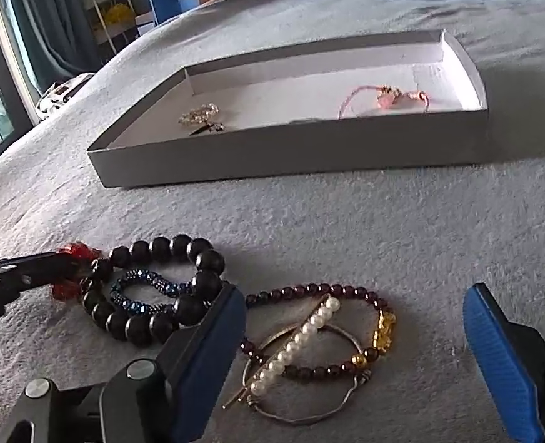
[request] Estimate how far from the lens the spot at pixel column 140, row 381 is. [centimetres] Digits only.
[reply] 7.6
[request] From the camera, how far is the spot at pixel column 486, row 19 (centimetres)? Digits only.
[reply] 45.4
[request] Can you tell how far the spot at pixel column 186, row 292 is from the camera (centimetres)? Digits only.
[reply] 19.1
